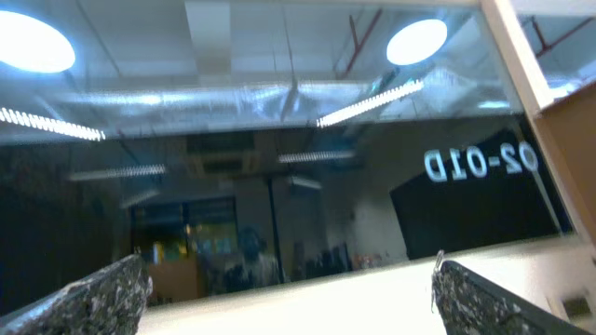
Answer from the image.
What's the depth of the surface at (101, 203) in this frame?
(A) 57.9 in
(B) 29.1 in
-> (B)
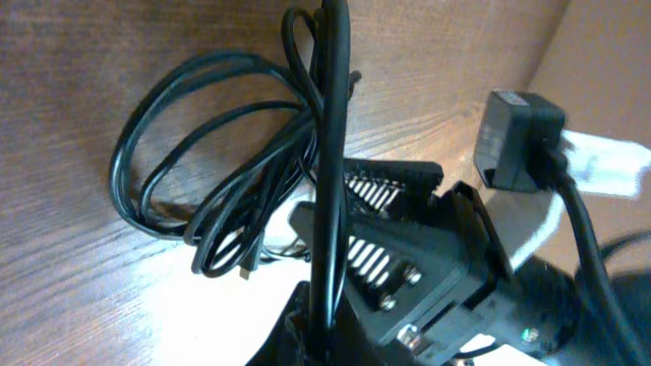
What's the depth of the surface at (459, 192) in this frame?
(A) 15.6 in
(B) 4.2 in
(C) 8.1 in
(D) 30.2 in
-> (C)
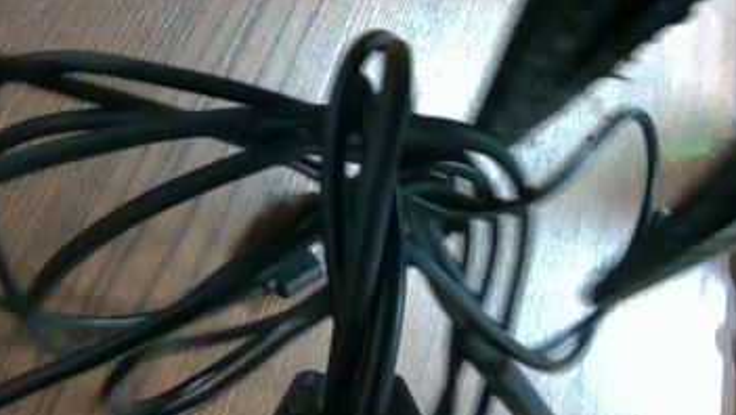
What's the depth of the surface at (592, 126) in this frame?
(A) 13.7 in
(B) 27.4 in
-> (A)
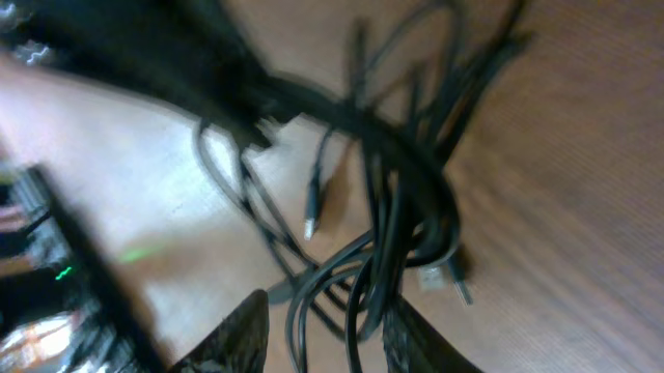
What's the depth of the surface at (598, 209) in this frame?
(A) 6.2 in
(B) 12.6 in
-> (A)
